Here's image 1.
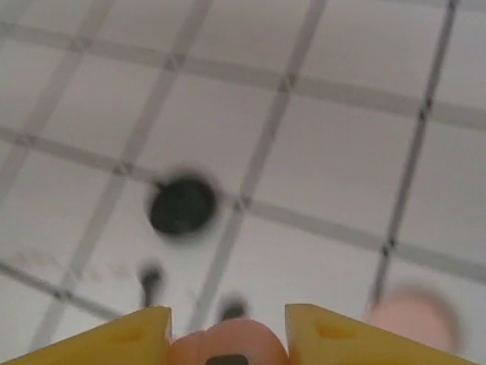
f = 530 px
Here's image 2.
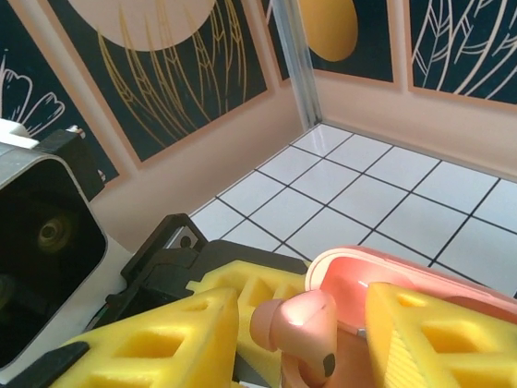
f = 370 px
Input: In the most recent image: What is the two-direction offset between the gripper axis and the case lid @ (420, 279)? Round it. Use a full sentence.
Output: For the TCP to aim directly at the case lid @ (420, 279), the required in-plane correction is 3 cm right and 1 cm up.
